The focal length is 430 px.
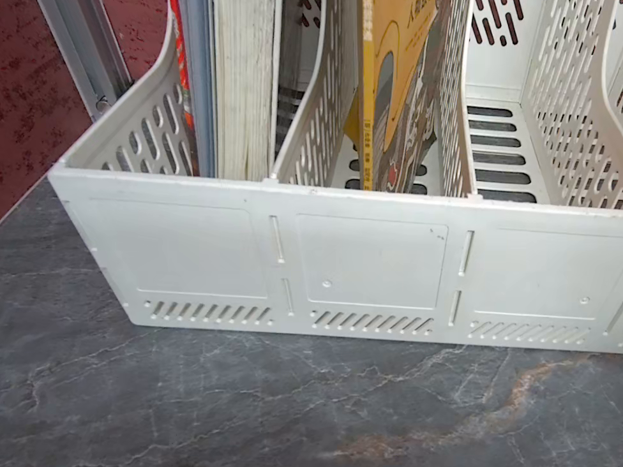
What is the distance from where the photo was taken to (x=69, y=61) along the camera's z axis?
0.44m

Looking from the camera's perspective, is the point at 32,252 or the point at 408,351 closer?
the point at 408,351

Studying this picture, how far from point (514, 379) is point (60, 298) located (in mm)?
241

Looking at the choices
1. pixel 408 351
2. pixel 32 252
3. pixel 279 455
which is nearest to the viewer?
pixel 279 455

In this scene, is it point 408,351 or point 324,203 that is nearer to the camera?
point 324,203

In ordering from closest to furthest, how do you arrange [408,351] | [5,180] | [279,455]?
[279,455] → [408,351] → [5,180]

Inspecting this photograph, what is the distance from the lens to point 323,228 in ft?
0.58

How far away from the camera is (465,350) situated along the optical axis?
21.1 cm

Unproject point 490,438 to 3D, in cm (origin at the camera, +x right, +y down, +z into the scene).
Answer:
(8.0, 8.7, 17.9)

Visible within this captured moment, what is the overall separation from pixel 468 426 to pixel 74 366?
0.612 ft

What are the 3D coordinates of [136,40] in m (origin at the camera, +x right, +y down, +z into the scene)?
(-0.153, -0.167, 0.455)

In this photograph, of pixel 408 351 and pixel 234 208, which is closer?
pixel 234 208

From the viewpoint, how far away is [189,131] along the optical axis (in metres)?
0.27

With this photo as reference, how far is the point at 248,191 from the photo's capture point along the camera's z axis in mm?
173

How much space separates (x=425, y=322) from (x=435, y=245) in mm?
51

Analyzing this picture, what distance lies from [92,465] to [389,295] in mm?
136

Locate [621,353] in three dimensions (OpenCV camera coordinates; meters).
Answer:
(0.164, 0.061, 0.196)

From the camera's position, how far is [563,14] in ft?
0.91

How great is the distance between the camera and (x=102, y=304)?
0.26m

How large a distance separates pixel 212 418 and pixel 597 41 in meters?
0.27

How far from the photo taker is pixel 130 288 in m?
0.23

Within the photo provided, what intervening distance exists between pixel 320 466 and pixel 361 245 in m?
0.09

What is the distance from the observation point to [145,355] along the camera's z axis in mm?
234
